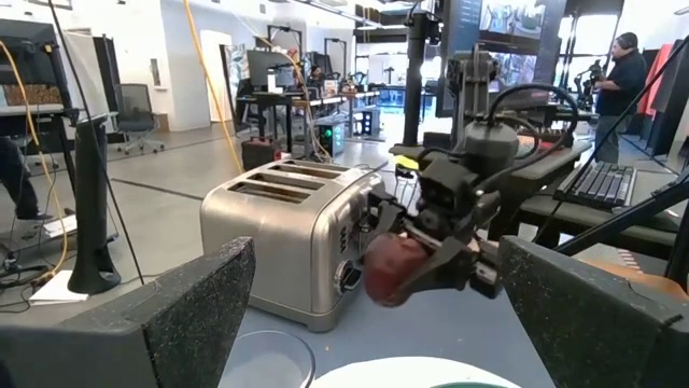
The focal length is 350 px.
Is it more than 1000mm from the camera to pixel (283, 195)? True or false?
false
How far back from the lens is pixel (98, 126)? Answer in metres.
2.022m
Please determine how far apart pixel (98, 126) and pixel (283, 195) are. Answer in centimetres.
202.6cm
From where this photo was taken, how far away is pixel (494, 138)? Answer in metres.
0.389m
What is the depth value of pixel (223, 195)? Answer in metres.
0.570m
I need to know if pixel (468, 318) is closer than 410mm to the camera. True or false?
false
